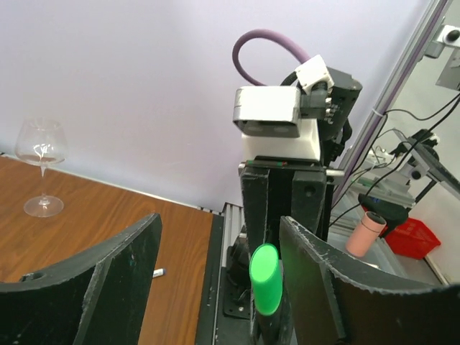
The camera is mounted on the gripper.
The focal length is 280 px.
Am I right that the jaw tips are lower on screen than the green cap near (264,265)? No.
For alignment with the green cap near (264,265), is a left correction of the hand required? No.
